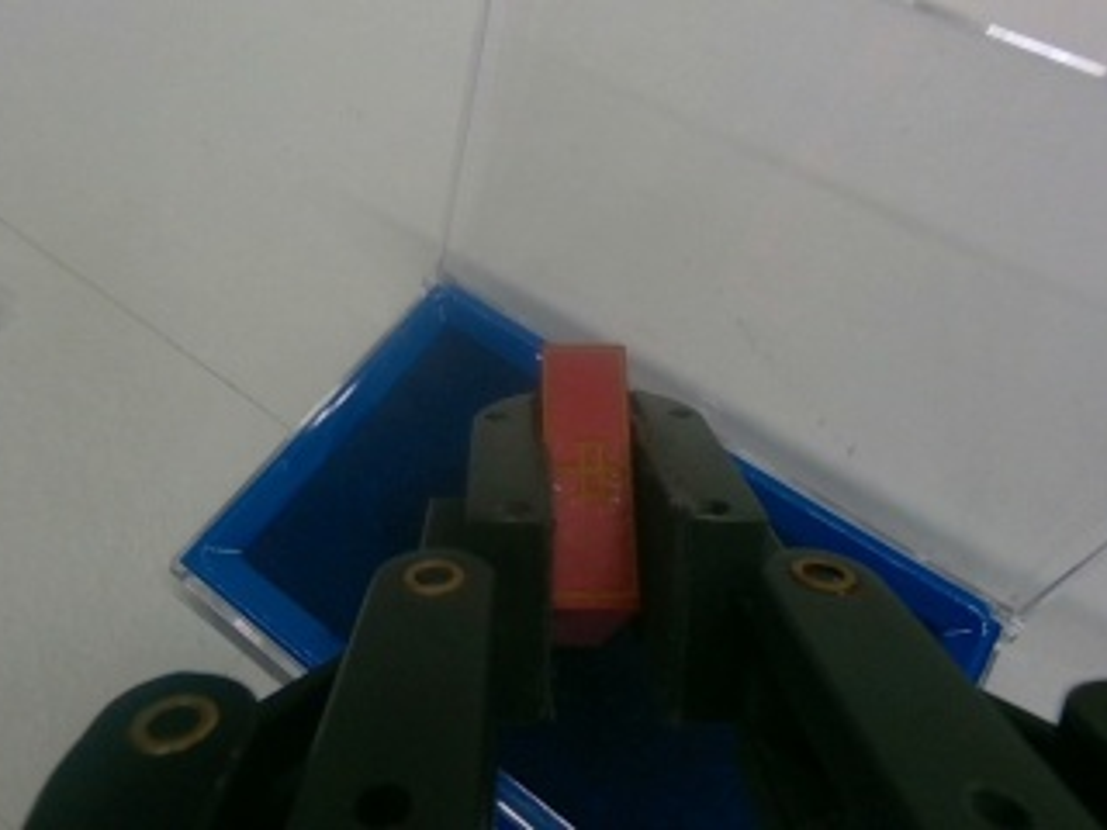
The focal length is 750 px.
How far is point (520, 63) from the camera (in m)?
0.231
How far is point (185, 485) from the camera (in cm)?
17.0
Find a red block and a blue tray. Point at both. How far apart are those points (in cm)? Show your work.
Red block: at (582, 371), depth ≈ 10.3 cm
Blue tray: at (614, 769), depth ≈ 12.9 cm
Offset in the image plane ≈ 6.7 cm
Depth offset = 12.9 − 10.3 = 2.6 cm
Distance = √(offset in the image plane² + depth offset²) = √(6.7² + 2.6²) = 7.2 cm
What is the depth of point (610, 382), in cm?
10.2
